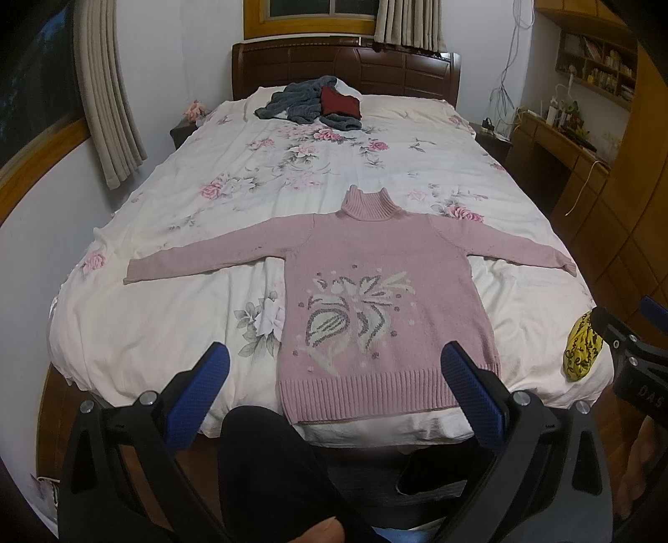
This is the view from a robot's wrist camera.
(1) Determine whether point [399, 252] or point [231, 166] is closer to the camera.
Solution: Point [399, 252].
(2) What's the depth of point [310, 219] in this frame?
Solution: 0.701 metres.
(3) Now determine: point [506, 183] or point [122, 234], which is farther from the camera?
Solution: Point [506, 183].
